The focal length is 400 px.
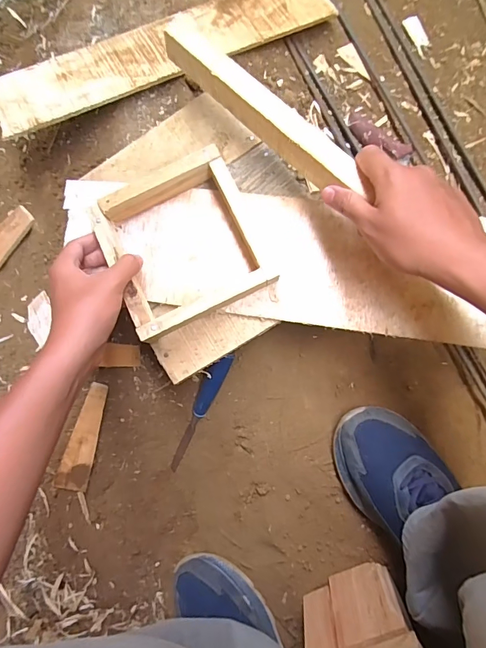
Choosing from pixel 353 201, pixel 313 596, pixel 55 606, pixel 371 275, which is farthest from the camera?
pixel 55 606

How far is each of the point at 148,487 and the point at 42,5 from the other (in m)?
0.766

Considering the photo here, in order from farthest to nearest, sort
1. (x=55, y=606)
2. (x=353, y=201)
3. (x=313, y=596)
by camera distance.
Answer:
(x=55, y=606) → (x=313, y=596) → (x=353, y=201)

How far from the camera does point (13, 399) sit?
301 millimetres

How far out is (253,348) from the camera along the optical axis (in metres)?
0.509

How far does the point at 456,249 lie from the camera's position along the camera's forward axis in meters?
0.289

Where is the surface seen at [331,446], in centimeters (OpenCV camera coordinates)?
(10.9, 15.1, 48.8)

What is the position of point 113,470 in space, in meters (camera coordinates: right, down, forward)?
(-0.192, 0.218, 0.589)

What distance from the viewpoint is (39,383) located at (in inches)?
12.21

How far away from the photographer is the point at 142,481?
0.594 m

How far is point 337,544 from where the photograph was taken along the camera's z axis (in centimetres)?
49.1

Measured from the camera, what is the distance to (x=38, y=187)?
0.600 m

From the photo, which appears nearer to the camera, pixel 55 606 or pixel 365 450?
pixel 365 450

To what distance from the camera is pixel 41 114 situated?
1.580ft

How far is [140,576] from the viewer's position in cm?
56.6

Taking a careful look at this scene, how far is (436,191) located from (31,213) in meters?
0.555

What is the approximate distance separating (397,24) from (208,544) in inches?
32.43

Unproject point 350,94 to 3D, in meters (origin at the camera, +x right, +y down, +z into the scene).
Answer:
(0.159, -0.341, 0.588)

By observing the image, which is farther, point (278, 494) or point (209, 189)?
point (278, 494)

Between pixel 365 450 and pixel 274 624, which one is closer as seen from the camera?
pixel 365 450

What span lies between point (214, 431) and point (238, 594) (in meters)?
0.204

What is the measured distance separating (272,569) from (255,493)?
0.328 feet

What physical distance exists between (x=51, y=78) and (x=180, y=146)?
20.9 cm
